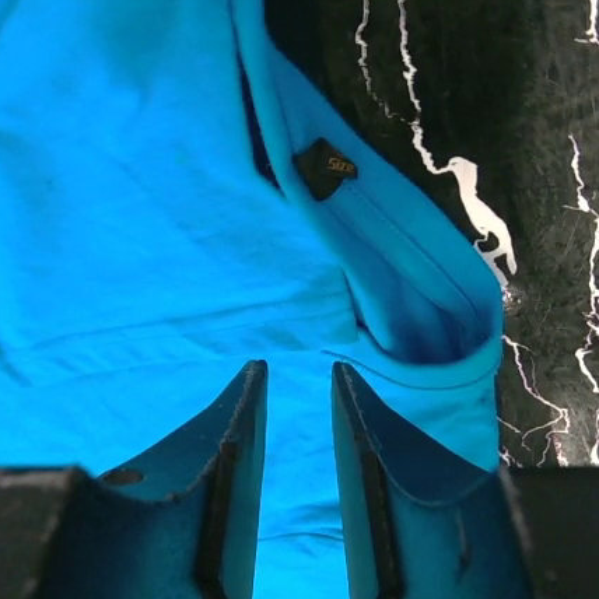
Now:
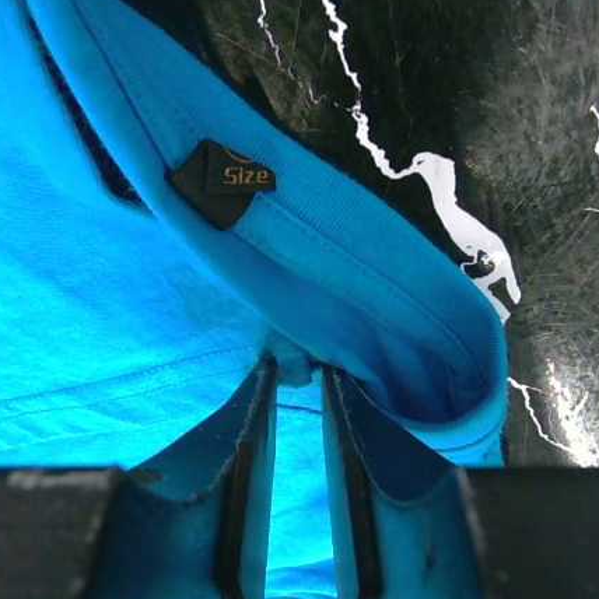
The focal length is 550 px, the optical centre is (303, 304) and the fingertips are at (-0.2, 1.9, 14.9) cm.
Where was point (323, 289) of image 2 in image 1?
[378, 253]
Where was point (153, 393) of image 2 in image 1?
[237, 329]
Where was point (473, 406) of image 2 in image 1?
[474, 353]
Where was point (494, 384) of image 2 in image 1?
[492, 338]
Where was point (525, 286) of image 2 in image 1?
[520, 261]
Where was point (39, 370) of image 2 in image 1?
[155, 303]
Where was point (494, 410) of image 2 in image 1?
[490, 359]
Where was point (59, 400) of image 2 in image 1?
[163, 330]
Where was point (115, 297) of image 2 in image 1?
[229, 249]
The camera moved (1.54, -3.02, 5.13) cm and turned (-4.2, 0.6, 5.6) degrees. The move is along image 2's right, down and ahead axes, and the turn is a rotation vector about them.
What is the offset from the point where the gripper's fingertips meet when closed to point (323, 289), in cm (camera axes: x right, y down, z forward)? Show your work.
In image 1: (378, 253)
Lens distortion: small
With the camera's turn undone = (378, 253) rotated by (4.2, -0.6, -5.6) degrees = (366, 205)
Shift in y = 205 - 289 = -84 px
Pixels from centre = 205 - 304 = -99 px
Depth = (focal length · move down - pixels from centre · move ahead) / shift = (550 · (-3.02) - (-99) · 5.13) / (-84) = (-1661 - (-507.87)) / (-84) = -1153.13 / (-84) = 13.7 cm
Right of the camera = (x - centre x) · depth / focal length = (323 - 303) · 13.7 / 550 = 0.5 cm
Down from the camera = (y - centre y) · depth / focal length = (289 - 304) · 13.7 / 550 = -0.4 cm
From the fingertips = (right, down, depth) - fingertips = (0.5, -0.4, 13.7) - (-0.2, 1.9, 14.9) = (0.7, -2.3, -1.2) cm
Is that point where the fingertips would close? no
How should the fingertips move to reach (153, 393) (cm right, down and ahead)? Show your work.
In image 1: (237, 329)
Lens distortion: small
With the camera's turn undone = (237, 329) rotated by (4.2, -0.6, -5.6) degrees = (232, 295)
Shift in y = 295 - 393 = -98 px
Pixels from centre = 295 - 304 = -9 px
Depth = (focal length · move down - pixels from centre · move ahead) / shift = (550 · (-3.02) - (-9) · 5.13) / (-98) = (-1661 - (-46.17)) / (-98) = -1614.83 / (-98) = 16.5 cm
Right of the camera = (x - centre x) · depth / focal length = (153 - 303) · 16.5 / 550 = -4.5 cm
Down from the camera = (y - centre y) · depth / focal length = (393 - 304) · 16.5 / 550 = 2.7 cm
From the fingertips = (right, down, depth) - fingertips = (-4.5, 2.7, 16.5) - (-0.2, 1.9, 14.9) = (-4.3, 0.8, 1.6) cm
Is that point where the fingertips would close? maybe
